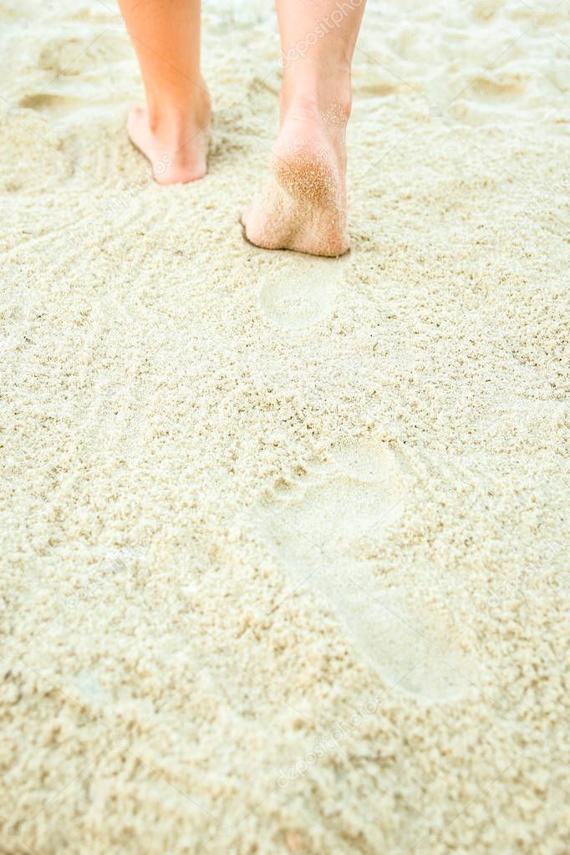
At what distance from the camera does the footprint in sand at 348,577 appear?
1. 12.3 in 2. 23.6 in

2.

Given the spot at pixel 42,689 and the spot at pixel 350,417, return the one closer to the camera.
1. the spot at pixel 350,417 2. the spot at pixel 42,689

2.

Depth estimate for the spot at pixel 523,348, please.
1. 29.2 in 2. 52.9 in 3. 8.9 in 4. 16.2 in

1.

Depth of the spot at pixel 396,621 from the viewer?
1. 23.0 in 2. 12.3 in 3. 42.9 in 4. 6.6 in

1.

